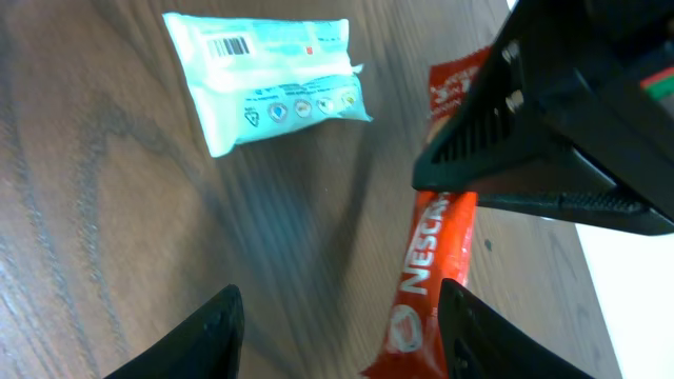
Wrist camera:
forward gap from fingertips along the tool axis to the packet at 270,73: 6.1 in
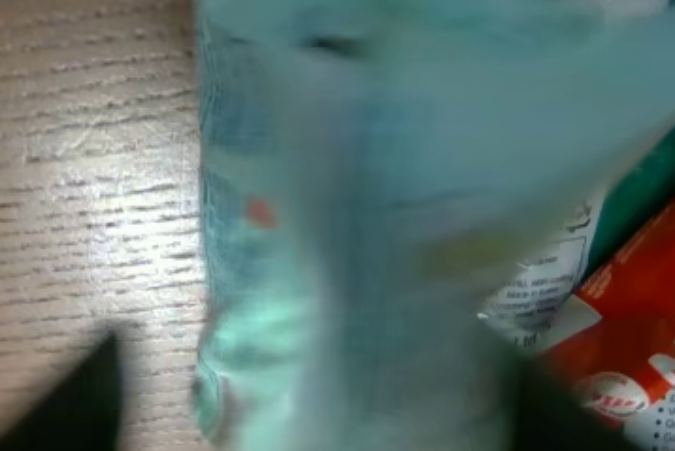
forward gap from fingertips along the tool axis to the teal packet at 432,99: 1.1 in
